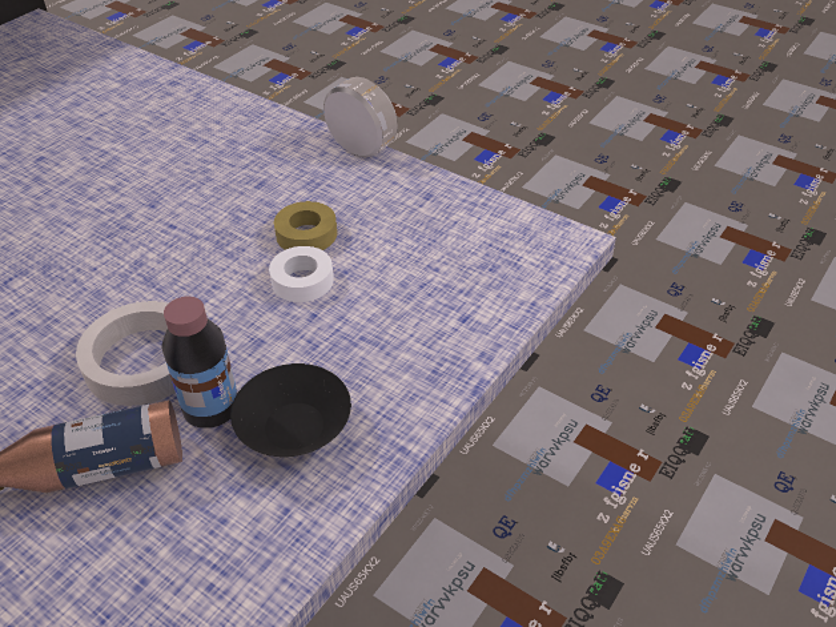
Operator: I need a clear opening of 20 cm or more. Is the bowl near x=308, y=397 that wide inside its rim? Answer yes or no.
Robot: no
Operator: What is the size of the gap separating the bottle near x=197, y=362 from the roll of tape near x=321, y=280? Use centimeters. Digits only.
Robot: 11
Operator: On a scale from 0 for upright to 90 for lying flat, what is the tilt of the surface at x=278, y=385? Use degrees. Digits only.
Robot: 46
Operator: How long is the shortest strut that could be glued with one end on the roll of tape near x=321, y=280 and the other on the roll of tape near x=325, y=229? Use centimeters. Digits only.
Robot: 1
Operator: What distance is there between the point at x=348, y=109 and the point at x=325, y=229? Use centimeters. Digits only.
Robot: 16
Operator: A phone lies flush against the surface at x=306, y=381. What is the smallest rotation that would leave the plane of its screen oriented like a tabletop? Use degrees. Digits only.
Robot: 45
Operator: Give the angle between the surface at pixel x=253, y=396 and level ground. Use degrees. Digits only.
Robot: 45
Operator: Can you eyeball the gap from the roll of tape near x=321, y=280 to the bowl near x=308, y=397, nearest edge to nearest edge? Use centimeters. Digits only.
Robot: 10
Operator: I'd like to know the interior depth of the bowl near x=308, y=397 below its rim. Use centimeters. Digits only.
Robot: 2
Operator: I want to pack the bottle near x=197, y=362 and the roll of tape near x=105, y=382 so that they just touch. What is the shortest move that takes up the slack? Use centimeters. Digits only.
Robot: 1
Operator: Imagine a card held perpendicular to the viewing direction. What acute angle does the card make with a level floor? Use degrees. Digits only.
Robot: 46
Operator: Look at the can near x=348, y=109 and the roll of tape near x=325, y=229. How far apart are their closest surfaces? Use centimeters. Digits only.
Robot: 11
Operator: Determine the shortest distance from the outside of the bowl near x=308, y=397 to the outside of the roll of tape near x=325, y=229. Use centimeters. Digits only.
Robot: 17
